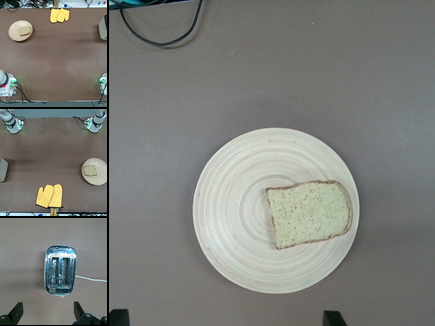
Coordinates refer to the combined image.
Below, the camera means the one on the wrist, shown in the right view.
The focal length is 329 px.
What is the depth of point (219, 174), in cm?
60.6
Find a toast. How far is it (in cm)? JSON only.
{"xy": [309, 215], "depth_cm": 59.3}
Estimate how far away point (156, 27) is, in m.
0.613
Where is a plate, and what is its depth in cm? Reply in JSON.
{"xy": [231, 219], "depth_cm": 62.2}
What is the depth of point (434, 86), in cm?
59.8
